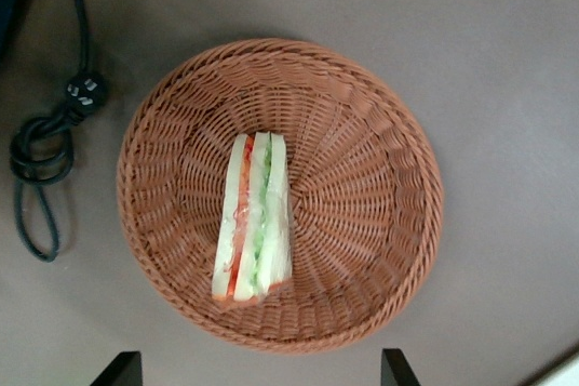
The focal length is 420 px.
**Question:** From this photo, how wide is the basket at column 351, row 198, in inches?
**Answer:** 11.4 inches

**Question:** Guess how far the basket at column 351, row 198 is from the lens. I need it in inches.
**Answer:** 15.8 inches

